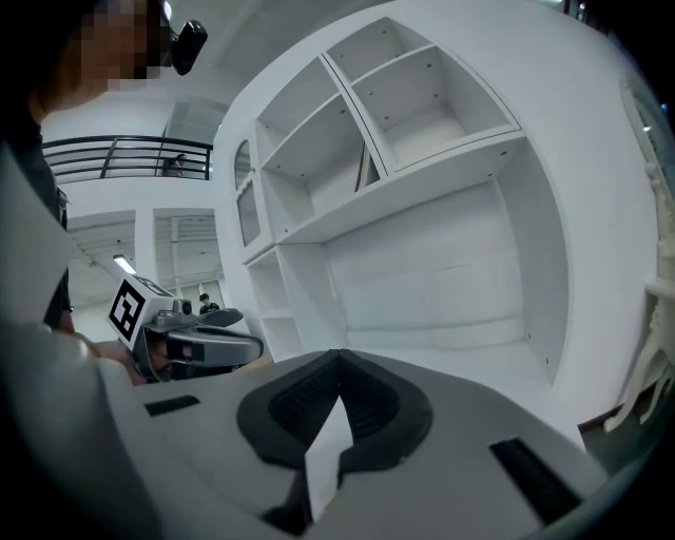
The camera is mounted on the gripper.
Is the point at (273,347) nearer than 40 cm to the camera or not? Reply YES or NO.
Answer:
NO
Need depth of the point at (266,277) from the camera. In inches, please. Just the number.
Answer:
29.2
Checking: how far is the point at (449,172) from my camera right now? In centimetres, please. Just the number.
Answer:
27.3
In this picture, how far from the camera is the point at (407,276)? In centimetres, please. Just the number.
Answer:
53.3
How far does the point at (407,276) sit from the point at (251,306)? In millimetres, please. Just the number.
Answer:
1285
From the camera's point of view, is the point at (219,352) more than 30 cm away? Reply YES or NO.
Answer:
NO
